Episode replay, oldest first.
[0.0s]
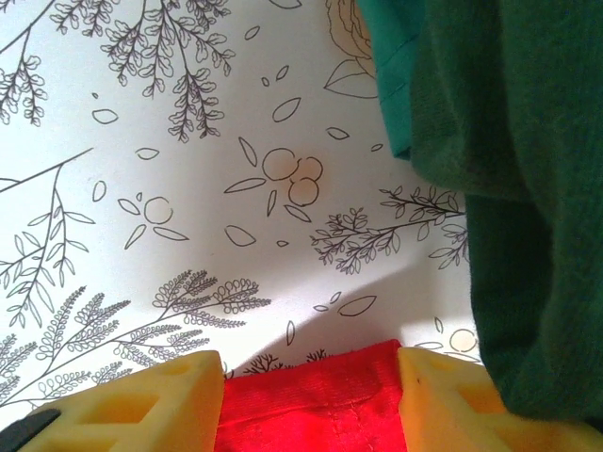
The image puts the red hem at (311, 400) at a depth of 10 centimetres.
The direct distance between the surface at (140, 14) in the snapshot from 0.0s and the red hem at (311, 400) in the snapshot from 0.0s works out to 11 centimetres.
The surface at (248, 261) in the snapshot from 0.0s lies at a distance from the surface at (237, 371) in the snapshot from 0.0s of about 3 centimetres.
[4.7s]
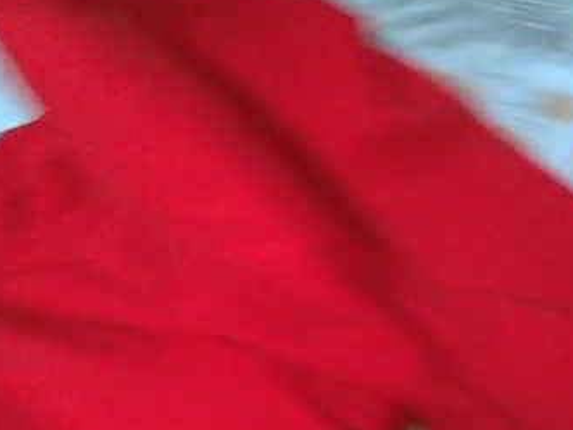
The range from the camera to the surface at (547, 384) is 22 centimetres.
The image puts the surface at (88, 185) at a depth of 30 centimetres.
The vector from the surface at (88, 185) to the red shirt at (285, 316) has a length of 11 centimetres.
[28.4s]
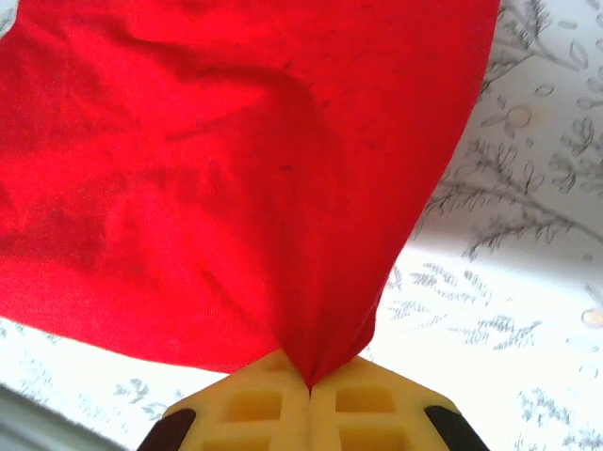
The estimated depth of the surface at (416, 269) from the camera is 17 centimetres.
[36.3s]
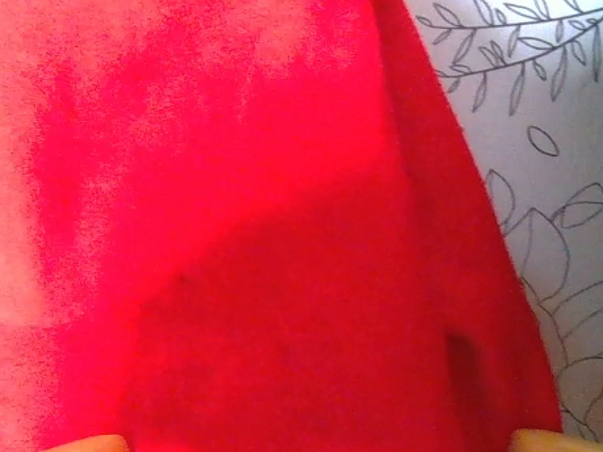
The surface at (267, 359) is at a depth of 10 centimetres.
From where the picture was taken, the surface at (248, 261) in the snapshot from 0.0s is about 10 centimetres away.
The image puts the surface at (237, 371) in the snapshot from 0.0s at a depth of 11 centimetres.
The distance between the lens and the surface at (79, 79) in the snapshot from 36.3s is 11 centimetres.
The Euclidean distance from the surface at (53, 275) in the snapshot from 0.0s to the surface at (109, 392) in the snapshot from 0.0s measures 6 centimetres.
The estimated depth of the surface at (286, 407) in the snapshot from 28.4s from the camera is 6 centimetres.
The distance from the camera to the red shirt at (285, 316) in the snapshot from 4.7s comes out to 25 centimetres.
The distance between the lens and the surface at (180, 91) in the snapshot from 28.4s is 18 centimetres.
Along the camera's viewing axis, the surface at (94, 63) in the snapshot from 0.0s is 10 centimetres out.
